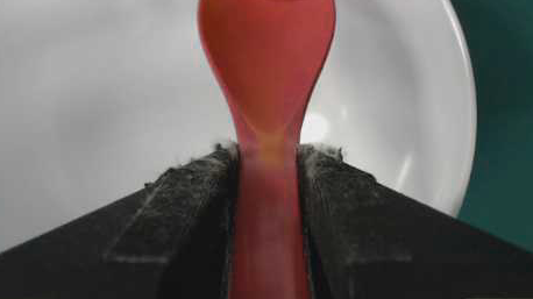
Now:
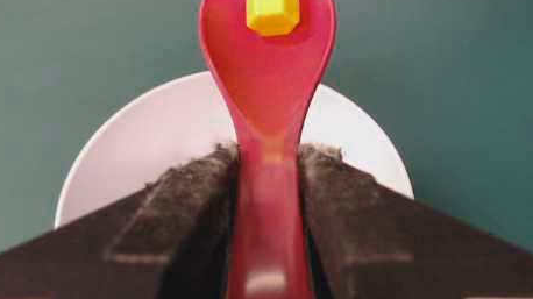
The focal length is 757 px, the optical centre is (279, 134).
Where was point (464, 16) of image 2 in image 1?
out of view
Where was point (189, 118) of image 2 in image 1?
out of view
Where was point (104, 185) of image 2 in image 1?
[19, 69]
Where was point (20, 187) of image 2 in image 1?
out of view
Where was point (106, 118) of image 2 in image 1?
out of view
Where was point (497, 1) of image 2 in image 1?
out of view
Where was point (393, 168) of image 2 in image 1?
[436, 23]
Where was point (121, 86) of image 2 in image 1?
out of view
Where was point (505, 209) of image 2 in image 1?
out of view
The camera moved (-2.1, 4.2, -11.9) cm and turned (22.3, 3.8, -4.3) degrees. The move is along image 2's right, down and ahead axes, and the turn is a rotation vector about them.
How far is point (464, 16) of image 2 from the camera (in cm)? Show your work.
In image 1: out of view, so can't triangulate
Depth by eye ≈ 47.6 cm
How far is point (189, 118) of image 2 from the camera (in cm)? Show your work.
In image 1: out of view, so can't triangulate
Depth by eye ≈ 37.9 cm
